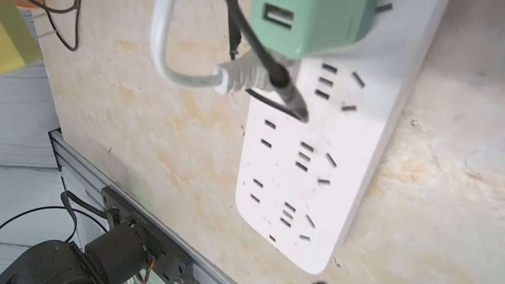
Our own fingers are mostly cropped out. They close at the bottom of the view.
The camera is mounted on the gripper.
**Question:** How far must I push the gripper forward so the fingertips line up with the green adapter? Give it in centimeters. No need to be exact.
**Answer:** 3 centimeters

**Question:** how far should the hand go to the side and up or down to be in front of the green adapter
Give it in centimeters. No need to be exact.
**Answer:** 2 centimeters right, 7 centimeters up

